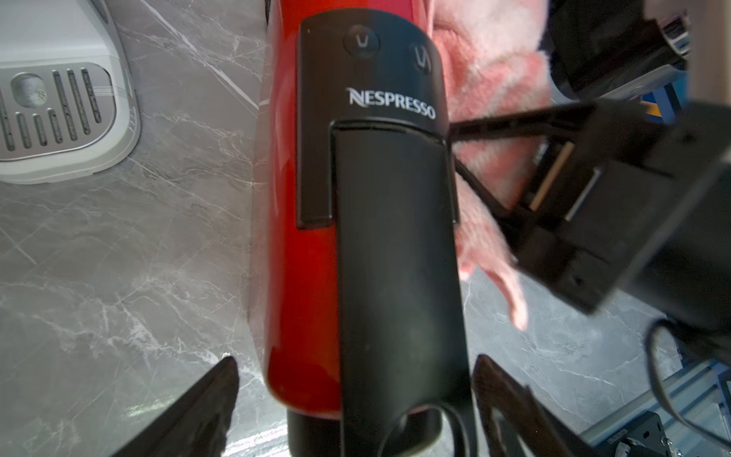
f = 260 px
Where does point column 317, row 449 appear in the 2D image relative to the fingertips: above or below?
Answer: below
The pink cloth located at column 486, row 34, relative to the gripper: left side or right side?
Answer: right
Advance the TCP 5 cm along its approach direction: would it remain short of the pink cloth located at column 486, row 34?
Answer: yes
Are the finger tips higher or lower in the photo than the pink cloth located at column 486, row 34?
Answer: lower
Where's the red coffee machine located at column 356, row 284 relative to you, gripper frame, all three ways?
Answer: left 0.0 cm, up 3.9 cm, back 0.2 cm
